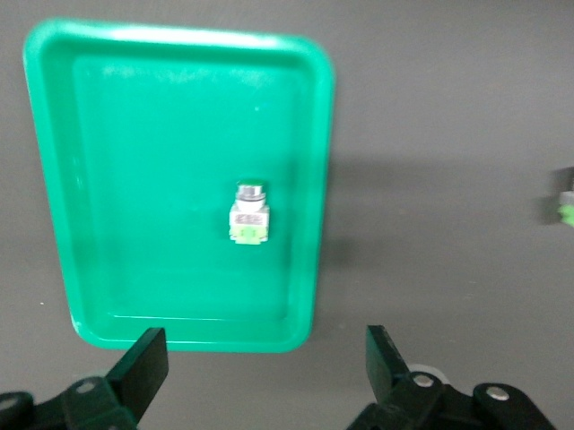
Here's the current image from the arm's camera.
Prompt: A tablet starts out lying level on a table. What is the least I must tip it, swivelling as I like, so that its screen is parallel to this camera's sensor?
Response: 19°

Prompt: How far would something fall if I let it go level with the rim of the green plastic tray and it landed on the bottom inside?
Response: 2.9 cm

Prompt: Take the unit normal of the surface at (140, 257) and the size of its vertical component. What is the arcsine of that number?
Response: 89°

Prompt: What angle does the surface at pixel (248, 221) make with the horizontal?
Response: 1°

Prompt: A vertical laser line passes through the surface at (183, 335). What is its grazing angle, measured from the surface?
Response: 29°

